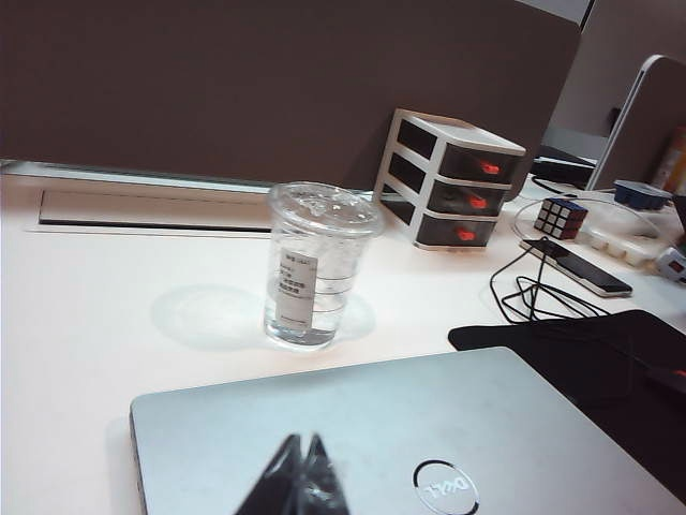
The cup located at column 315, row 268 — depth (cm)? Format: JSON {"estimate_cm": 36.5}
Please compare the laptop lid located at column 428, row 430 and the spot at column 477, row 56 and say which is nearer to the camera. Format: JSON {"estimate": "laptop lid located at column 428, row 430"}
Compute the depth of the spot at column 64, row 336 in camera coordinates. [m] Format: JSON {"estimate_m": 0.354}
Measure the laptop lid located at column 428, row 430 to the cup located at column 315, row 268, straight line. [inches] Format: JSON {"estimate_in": 5.5}
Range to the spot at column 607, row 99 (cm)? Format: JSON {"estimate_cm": 126.4}
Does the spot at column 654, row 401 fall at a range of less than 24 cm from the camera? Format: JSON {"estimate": false}
